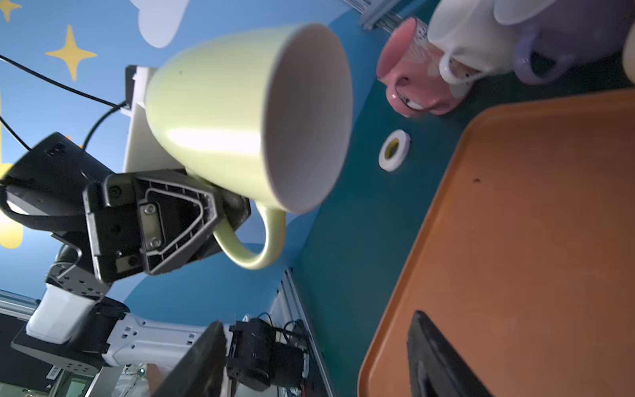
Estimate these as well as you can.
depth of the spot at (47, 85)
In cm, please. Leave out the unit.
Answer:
54.6
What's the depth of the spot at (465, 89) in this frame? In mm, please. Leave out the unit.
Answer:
369
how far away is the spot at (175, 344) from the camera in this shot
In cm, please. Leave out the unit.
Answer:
43.3
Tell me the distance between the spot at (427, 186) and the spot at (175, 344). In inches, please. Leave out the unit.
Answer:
17.9
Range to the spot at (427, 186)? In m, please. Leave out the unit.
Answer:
0.379
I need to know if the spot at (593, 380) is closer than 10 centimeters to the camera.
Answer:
nope
